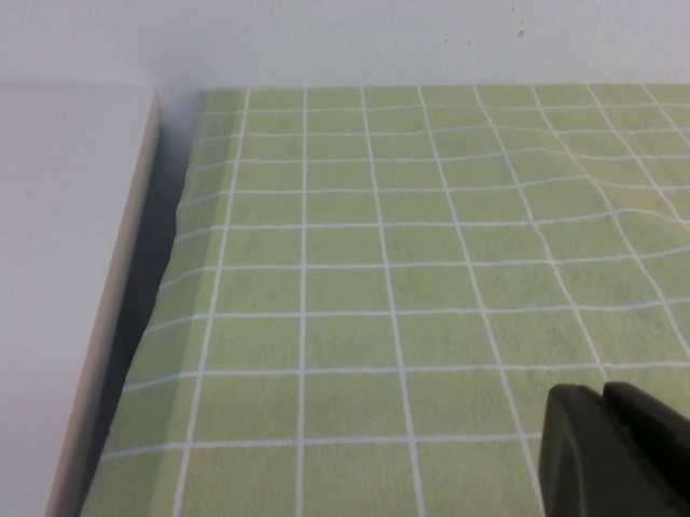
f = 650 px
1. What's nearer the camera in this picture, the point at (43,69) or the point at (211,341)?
The point at (211,341)
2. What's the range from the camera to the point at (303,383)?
310mm
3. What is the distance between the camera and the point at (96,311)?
348mm
